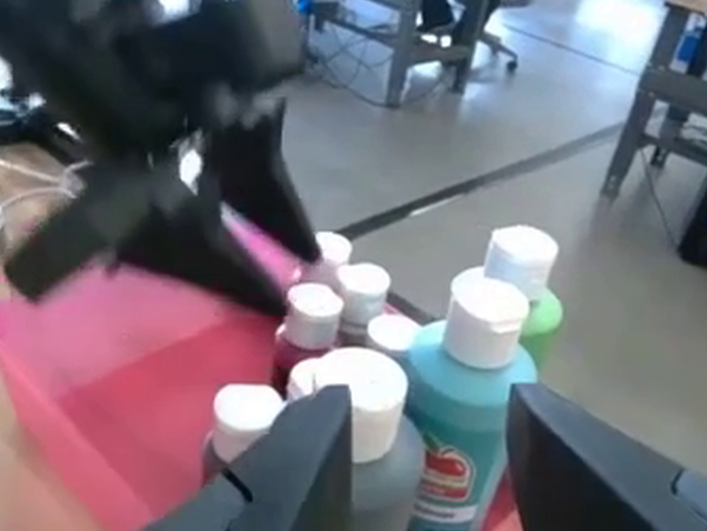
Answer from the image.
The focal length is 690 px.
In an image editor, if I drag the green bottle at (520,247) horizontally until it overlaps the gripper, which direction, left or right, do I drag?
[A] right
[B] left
[B] left

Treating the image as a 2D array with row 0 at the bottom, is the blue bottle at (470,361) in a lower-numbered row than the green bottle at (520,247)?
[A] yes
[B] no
[A] yes

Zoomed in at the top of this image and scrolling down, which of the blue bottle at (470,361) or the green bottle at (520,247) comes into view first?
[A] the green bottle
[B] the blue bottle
[A] the green bottle

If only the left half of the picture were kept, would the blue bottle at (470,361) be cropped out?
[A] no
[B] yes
[B] yes

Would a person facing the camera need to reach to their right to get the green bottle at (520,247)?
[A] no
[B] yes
[A] no

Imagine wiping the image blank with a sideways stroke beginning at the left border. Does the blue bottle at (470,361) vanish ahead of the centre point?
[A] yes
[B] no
[B] no

